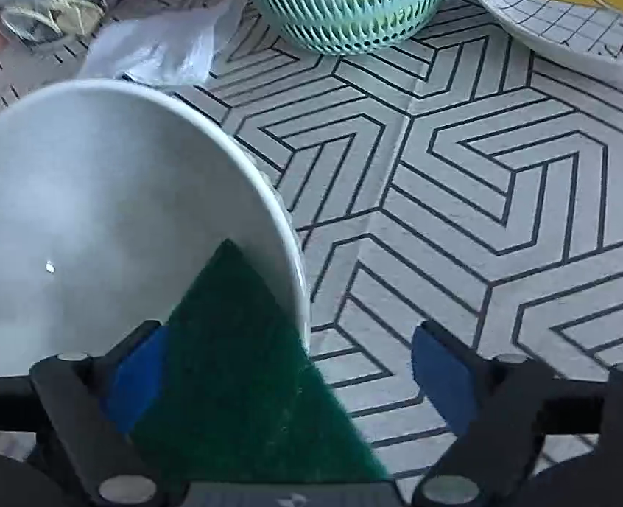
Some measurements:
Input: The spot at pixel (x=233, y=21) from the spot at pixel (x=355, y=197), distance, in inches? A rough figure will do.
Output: Between the spot at pixel (x=233, y=21) and the spot at pixel (x=355, y=197), the distance is 8 in.
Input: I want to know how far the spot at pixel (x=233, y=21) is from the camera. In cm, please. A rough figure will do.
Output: The depth of the spot at pixel (x=233, y=21) is 37 cm.
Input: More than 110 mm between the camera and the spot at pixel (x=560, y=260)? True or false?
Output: true
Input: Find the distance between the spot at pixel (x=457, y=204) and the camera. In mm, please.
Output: The camera is separated from the spot at pixel (x=457, y=204) by 234 mm.
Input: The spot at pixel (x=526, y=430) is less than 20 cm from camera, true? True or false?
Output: true
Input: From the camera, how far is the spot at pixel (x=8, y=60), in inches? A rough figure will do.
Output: The distance from the camera to the spot at pixel (x=8, y=60) is 20 in.
